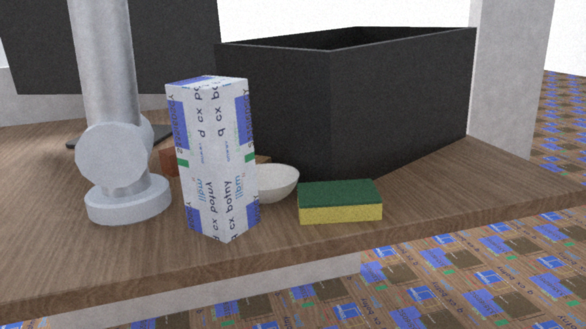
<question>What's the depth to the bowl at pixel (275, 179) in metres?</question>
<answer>Close to 0.687m.</answer>
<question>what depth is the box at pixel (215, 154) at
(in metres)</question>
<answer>0.492m or so.</answer>
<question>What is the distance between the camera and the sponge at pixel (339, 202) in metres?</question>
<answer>0.559m, roughly.</answer>
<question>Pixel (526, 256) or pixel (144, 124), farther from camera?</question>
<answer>Probably pixel (526, 256).</answer>
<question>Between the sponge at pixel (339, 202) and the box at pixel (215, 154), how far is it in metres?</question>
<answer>It comes to 0.178m.</answer>
